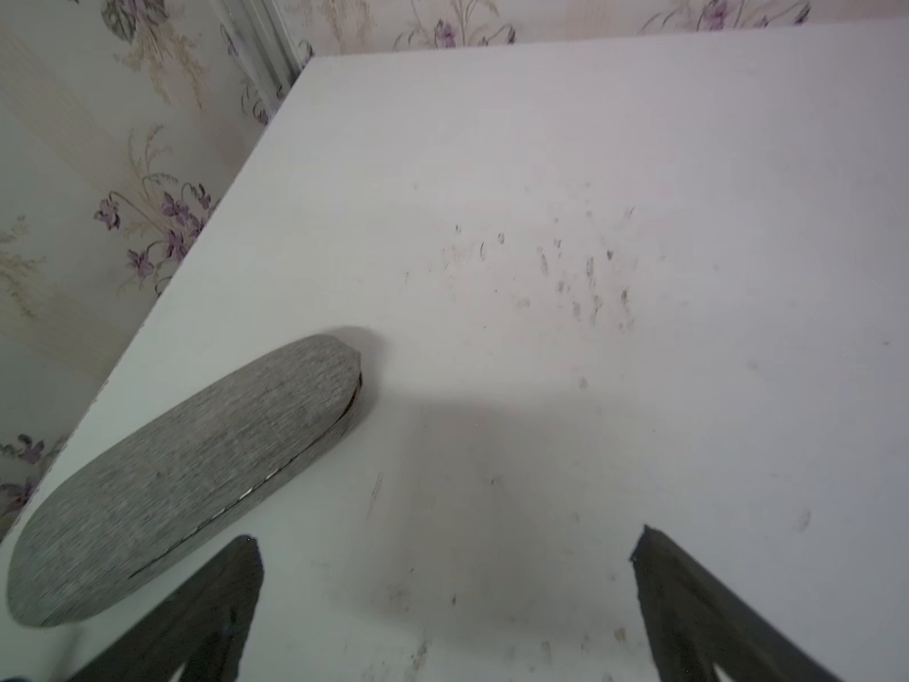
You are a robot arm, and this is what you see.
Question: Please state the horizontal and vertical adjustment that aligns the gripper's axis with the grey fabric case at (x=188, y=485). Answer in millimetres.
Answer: 113 to the left, 39 down

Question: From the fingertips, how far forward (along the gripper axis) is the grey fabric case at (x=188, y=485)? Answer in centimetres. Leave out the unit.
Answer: 5.7

